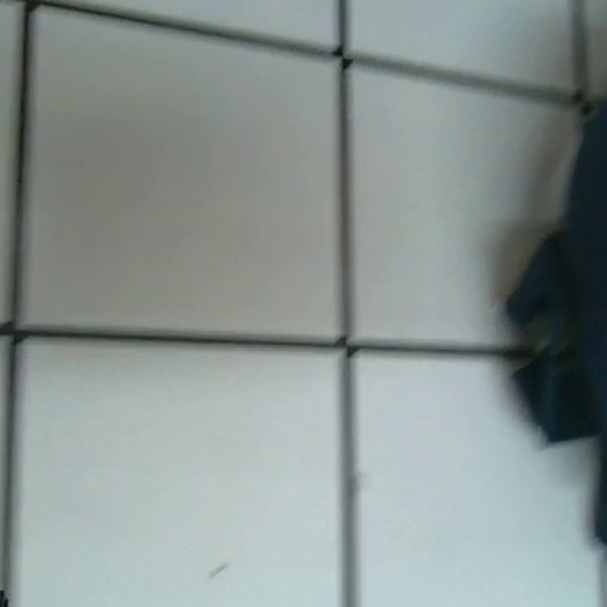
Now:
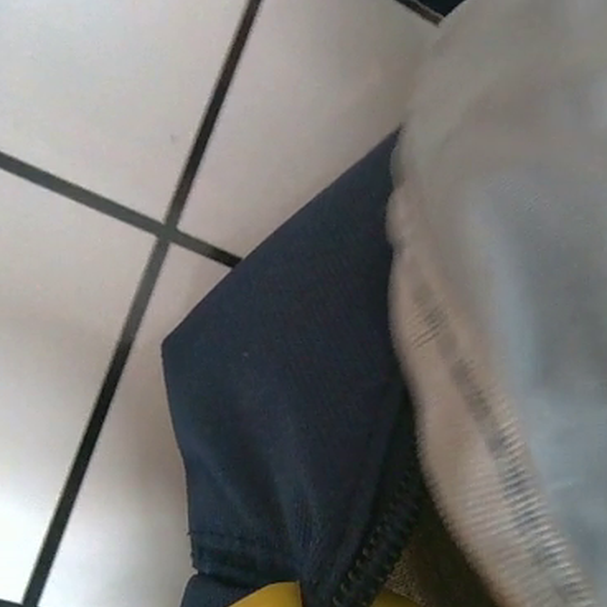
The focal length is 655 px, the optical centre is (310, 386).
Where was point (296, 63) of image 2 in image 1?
[83, 128]
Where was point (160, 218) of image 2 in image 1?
[2, 321]
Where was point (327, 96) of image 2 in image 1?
[123, 147]
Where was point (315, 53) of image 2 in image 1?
[99, 111]
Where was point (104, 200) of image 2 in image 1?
out of view
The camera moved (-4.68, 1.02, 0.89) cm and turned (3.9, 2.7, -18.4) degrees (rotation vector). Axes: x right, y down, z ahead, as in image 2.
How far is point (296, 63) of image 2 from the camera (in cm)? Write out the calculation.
Match in image 1: (83, 128)
Lens distortion: small
With the camera's turn undone = (83, 128) rotated by (-3.9, -2.7, 18.4) degrees = (141, 112)
Parallax in x = 141 - 296 = -155 px
Pixels from centre = 141 - 310 = -169 px
Depth = (focal length × move right - pixels from centre × move ahead) / parallax = (655 × (-4.68) - (-169) × 0.89) / (-155) = (-3065.4 - (-150.41)) / (-155) = -2914.99 / (-155) = 18.8 cm
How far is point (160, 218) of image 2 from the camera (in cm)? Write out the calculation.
Match in image 1: (2, 321)
Lens distortion: small
With the camera's turn undone = (2, 321) rotated by (-3.9, -2.7, 18.4) degrees = (-3, 264)
Parallax in x = -3 - 160 = -163 px
Pixels from centre = -3 - 310 = -313 px
Depth = (focal length × move right - pixels from centre × move ahead) / parallax = (655 × (-4.68) - (-313) × 0.89) / (-163) = (-3065.4 - (-278.57)) / (-163) = -2786.83 / (-163) = 17.1 cm
